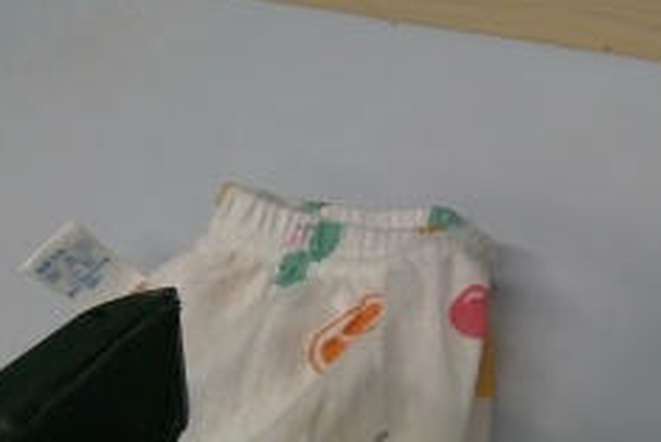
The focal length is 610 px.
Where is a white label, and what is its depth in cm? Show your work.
Position in the image: (80, 266)
Endpoints: (64, 296), (104, 245)
Size in the image = √((104 − 64)² + (296 − 245)²) = 65 px
Actual size ≈ 2.0 cm
Distance from the camera = focal length × actual size / size in the image = 610 × 2.0 / 65 = 18.8 cm
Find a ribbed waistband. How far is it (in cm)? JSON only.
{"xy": [338, 221], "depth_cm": 19.7}
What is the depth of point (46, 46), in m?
0.363
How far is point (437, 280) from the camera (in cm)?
16.4
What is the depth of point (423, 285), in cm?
16.5
